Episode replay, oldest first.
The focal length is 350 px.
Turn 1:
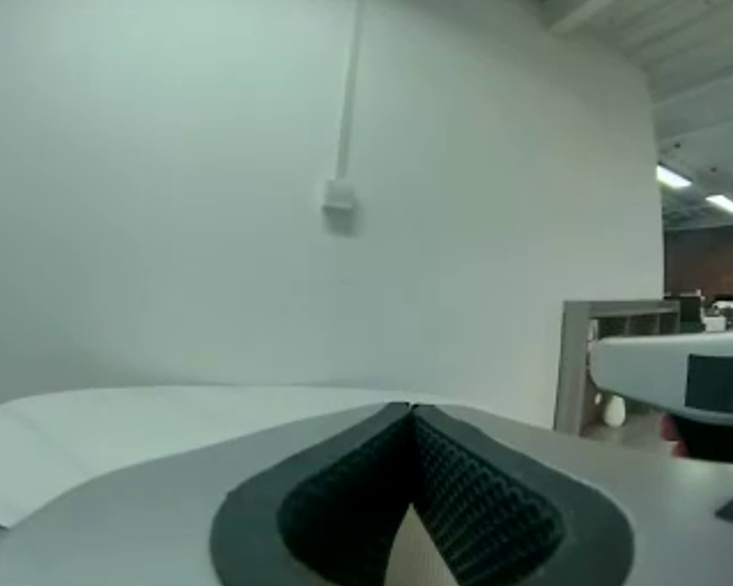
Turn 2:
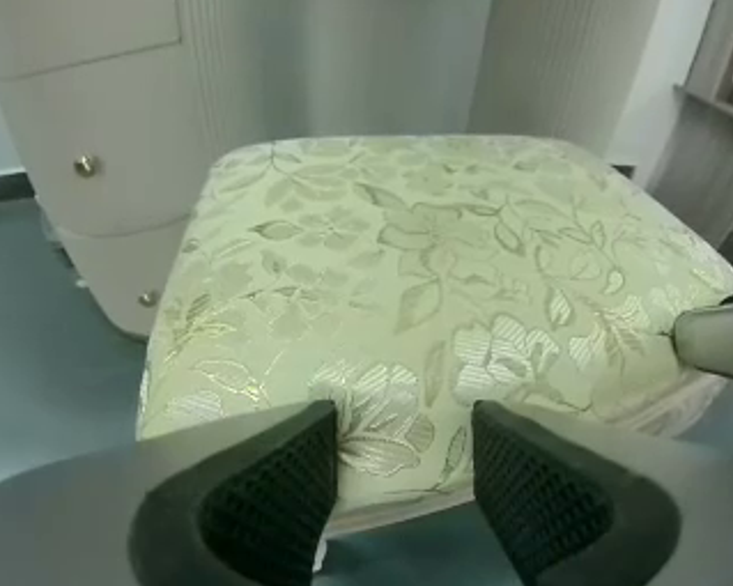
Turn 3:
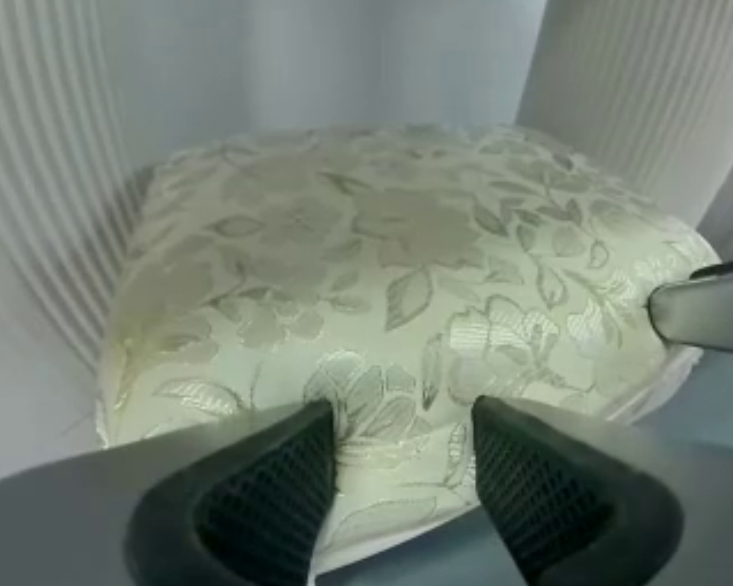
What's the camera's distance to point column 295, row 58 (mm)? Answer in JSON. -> {"result_mm": 493}
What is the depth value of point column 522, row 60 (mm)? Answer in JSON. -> {"result_mm": 560}
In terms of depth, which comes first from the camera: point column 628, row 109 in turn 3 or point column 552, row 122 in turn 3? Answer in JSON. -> {"result": "point column 628, row 109 in turn 3"}
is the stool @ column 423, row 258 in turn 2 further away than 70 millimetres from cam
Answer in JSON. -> {"result": true}
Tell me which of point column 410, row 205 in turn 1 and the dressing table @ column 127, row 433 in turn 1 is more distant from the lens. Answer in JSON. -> {"result": "point column 410, row 205 in turn 1"}
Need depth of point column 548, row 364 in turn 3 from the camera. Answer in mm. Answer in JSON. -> {"result_mm": 121}
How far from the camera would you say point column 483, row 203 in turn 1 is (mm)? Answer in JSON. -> {"result_mm": 1218}
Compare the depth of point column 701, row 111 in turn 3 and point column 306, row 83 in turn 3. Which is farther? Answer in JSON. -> {"result": "point column 306, row 83 in turn 3"}
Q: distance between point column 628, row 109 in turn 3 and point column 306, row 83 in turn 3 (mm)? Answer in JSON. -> {"result_mm": 497}
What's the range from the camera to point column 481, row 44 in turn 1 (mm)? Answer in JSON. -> {"result_mm": 1170}
